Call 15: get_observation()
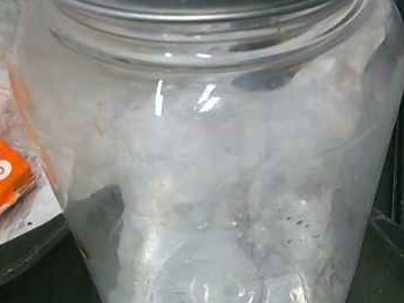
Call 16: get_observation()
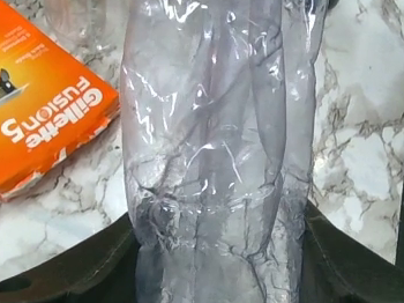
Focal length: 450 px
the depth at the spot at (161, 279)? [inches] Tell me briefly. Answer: Estimated at 3.7 in.
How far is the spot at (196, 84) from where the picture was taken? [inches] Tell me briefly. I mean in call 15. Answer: Roughly 2.4 in from the viewpoint.
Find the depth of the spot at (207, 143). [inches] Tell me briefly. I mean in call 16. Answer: I'd estimate 3.4 in.
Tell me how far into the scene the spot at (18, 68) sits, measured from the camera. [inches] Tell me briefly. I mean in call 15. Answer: Depth: 2.8 in.
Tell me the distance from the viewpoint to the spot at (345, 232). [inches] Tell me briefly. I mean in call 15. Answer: 3.5 in, roughly.
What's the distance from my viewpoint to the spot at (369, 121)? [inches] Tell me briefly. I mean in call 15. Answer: Looks like 2.8 in.
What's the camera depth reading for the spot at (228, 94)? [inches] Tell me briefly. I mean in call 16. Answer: The camera is 3.3 in from the spot at (228, 94).
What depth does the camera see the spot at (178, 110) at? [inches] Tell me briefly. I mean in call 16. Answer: The spot at (178, 110) sits about 3.4 in away.
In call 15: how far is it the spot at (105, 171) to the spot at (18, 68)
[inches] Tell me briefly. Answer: Estimated: 0.8 in.
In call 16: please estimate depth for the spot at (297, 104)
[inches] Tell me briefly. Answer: 3.5 in or so.
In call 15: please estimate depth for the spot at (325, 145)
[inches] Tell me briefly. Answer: Roughly 2.7 in.
